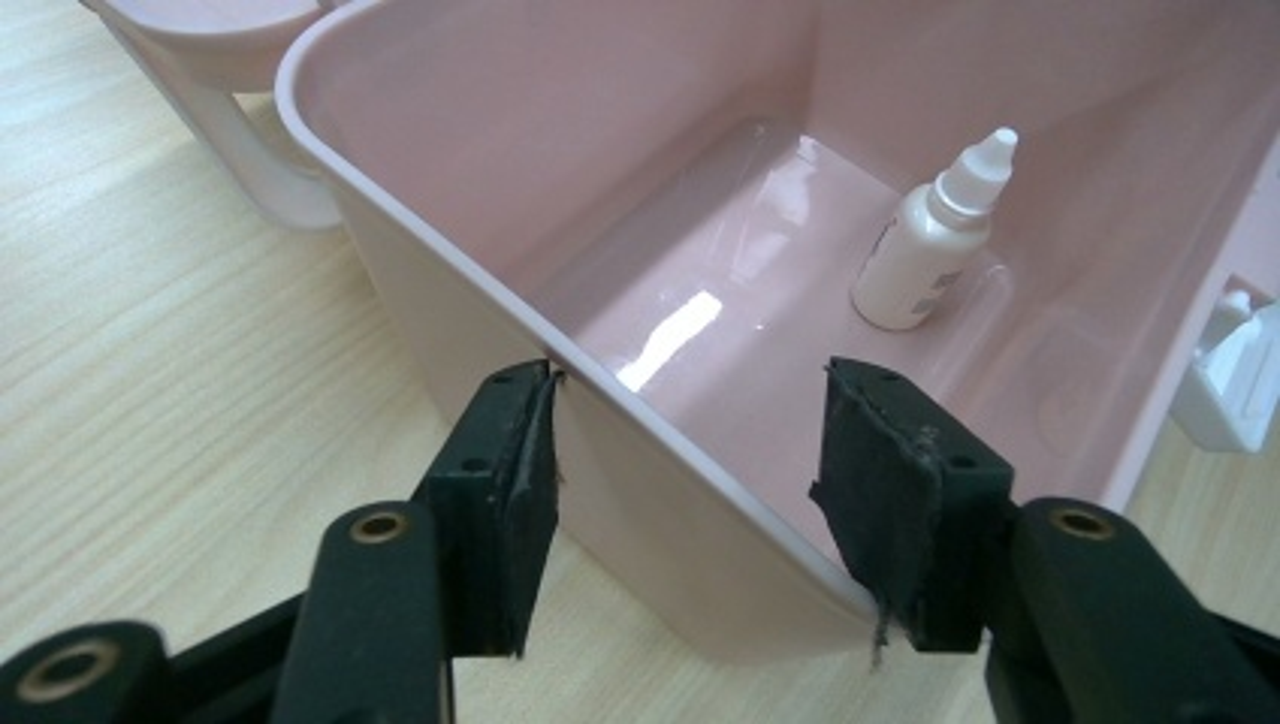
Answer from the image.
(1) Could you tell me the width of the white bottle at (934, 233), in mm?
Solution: Roughly 28 mm.
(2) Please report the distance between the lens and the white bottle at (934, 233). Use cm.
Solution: Roughly 21.3 cm.
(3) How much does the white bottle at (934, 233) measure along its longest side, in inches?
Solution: Roughly 3.3 in.
